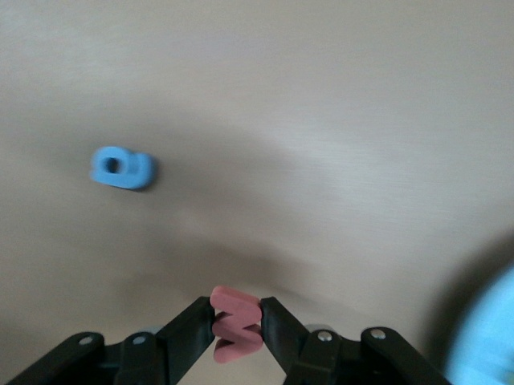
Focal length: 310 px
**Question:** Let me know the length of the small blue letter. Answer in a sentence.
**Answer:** The longest visible dimension of the small blue letter is 37mm.

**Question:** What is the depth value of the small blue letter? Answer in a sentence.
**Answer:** From where the picture was taken, the small blue letter is about 191mm away.

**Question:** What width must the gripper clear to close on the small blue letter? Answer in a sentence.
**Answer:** A grasp on the small blue letter requires a jaw opening of about 24mm.

